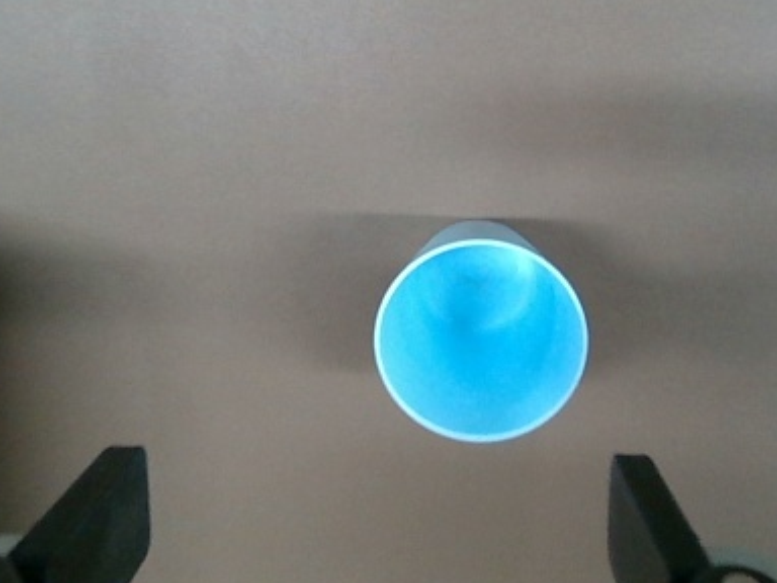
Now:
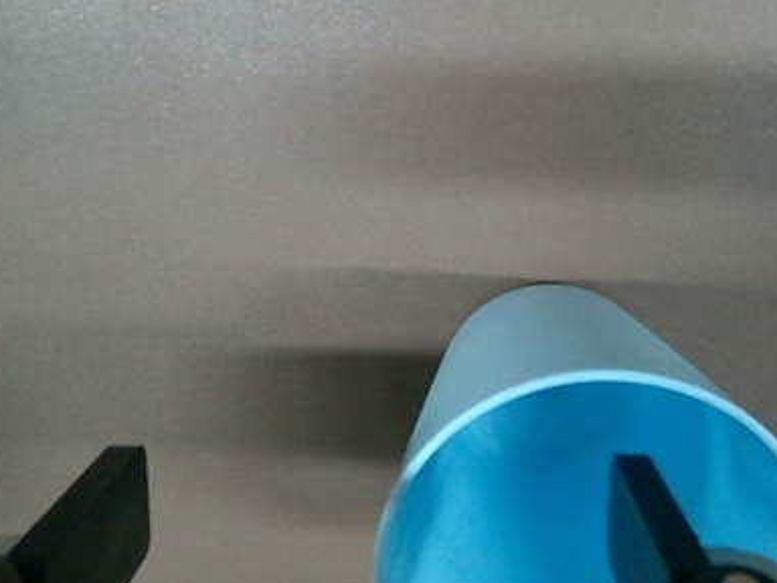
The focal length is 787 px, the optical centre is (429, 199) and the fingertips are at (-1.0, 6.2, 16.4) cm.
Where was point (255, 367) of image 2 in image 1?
[306, 275]
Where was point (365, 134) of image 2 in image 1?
[369, 135]
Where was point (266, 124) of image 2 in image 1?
[312, 130]
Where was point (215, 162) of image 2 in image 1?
[283, 152]
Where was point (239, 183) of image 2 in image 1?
[296, 164]
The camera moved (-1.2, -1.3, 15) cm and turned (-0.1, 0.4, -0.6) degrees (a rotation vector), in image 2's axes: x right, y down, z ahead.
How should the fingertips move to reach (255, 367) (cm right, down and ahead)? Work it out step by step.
Same point in image 1: (306, 275)
Lens distortion: small
Without the rotation = (306, 275) rotated by (0.1, -0.4, 0.6) degrees = (300, 272)
Shift in y = 272 - 367 = -95 px
Pixels from centre = 272 - 199 = 73 px
Depth = (focal length · move down - pixels from centre · move ahead) / shift = (787 · (-1.3) - 73 · 15) / (-95) = (-1023.1 - 1095) / (-95) = -2118.1 / (-95) = 22.3 cm
Right of the camera = (x - centre x) · depth / focal length = (255 - 429) · 22.3 / 787 = -4.9 cm
Down from the camera = (y - centre y) · depth / focal length = (367 - 199) · 22.3 / 787 = 4.8 cm
Offset = (right, down, depth) - fingertips = (-4.9, 4.8, 22.3) - (-1.0, 6.2, 16.4) = (-3.9, -1.4, 5.9) cm
Between the fingers? no
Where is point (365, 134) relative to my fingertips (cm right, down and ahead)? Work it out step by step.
Same point in image 1: (369, 135)
Lens distortion: small
Without the rotation = (369, 135) rotated by (0.1, -0.4, 0.6) degrees = (364, 133)
Shift in x = 364 - 365 = -1 px, too small to triangulate
Depth by eye ≈ 20.3 cm
Right of the camera = (x - centre x) · depth / focal length = (365 - 429) · 20.3 / 787 = -1.7 cm
Down from the camera = (y - centre y) · depth / focal length = (134 - 199) · 20.3 / 787 = -1.7 cm
Offset = (right, down, depth) - fingertips = (-1.7, -1.7, 20.3) - (-1.0, 6.2, 16.4) = (-0.7, -7.9, 3.9) cm
Between the fingers? no
